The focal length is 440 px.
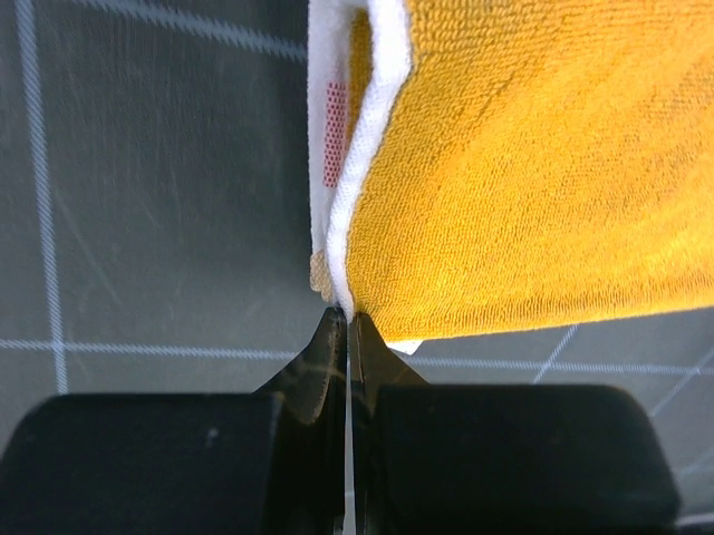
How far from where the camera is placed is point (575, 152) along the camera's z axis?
0.135 m

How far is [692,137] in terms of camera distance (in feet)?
0.451

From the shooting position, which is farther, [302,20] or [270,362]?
[270,362]

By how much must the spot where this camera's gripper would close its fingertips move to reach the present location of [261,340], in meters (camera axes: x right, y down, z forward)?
(-0.033, 0.008, 0.017)

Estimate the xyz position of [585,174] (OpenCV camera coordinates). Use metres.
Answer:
(0.073, -0.031, 0.140)

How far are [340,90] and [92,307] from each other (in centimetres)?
10.5

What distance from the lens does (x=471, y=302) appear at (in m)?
0.160

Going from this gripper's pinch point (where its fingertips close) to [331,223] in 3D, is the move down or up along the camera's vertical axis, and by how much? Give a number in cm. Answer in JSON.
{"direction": "up", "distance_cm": 3.1}

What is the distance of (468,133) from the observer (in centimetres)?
12.2

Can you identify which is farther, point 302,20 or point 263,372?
point 263,372

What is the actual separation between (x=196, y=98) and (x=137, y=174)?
1.08 inches

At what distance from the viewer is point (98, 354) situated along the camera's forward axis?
0.502ft

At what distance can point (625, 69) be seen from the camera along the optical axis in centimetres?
11.9

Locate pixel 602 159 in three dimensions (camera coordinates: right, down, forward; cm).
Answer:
(7.8, -3.5, 13.8)

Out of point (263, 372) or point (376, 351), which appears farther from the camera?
point (263, 372)

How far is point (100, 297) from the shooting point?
0.460ft

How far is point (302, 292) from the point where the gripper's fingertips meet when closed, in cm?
2.1

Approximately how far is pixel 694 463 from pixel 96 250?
42.7 cm

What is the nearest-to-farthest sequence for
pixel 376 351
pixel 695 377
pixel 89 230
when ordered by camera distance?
pixel 376 351
pixel 89 230
pixel 695 377

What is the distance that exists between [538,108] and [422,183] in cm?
3.8

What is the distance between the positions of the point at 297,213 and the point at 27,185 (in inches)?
2.88

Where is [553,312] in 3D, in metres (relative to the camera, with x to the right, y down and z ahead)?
(0.076, 0.017, 0.170)

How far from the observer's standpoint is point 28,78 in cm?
10.3

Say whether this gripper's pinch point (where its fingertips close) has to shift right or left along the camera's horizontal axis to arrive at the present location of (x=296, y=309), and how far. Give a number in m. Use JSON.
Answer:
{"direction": "left", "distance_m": 0.019}

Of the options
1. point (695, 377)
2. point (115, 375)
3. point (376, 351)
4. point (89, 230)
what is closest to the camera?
point (376, 351)

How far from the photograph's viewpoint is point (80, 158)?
0.377 feet

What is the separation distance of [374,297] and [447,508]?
0.120 metres
